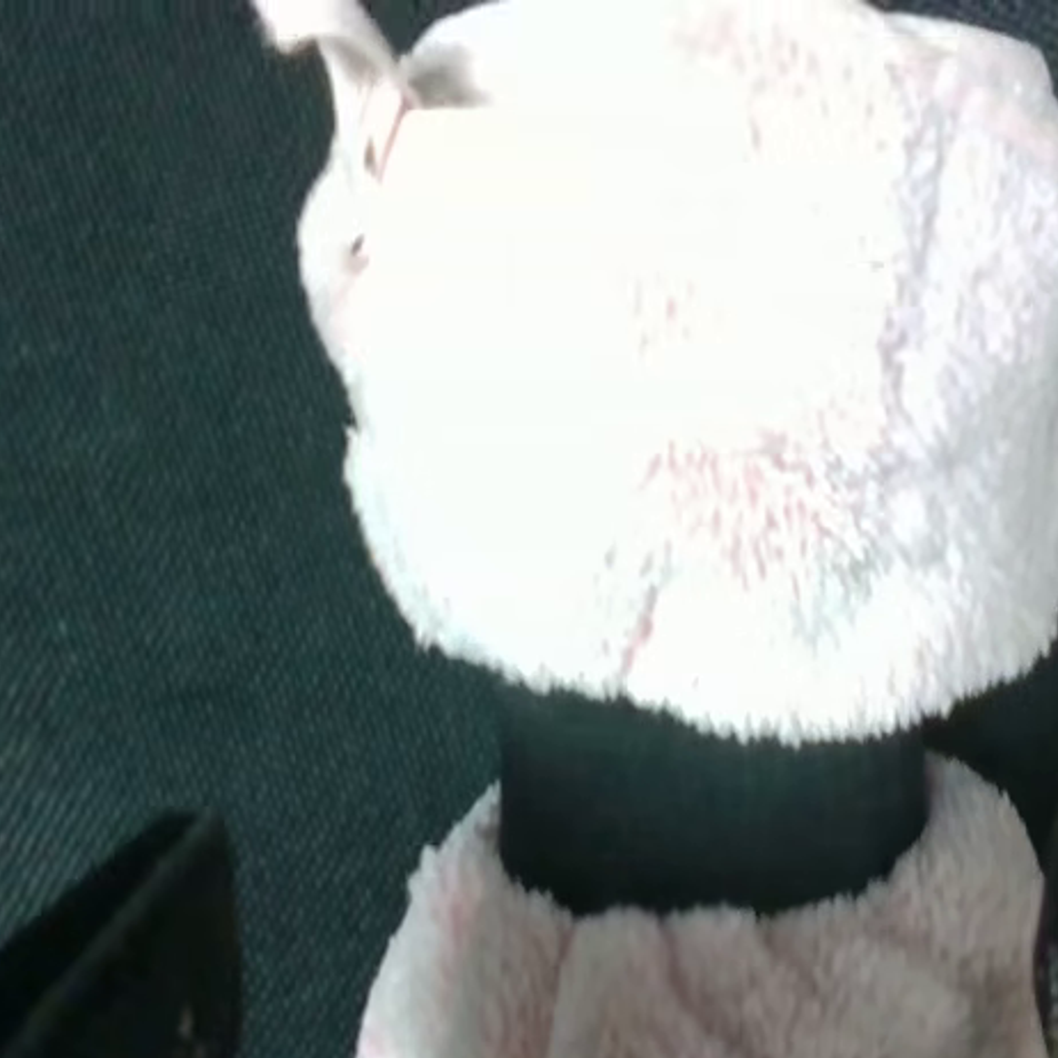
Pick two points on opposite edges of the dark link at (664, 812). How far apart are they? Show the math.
Real span: about 4.8 cm
Endpoints: (502, 795), (912, 840)
Apparent span = sqrt((912 - 502)^2 + (840 - 795)^2) = 412 px
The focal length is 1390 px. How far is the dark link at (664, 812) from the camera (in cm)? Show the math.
Depth = focal length * real span / apparent span = 1390 * 4.8 / 412 = 16.2 cm
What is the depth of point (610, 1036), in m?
0.150
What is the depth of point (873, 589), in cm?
13.9
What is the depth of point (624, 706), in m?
0.152
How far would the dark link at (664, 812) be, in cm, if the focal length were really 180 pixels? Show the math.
Depth = focal length * real span / apparent span = 180 * 4.8 / 412 = 2.1 cm
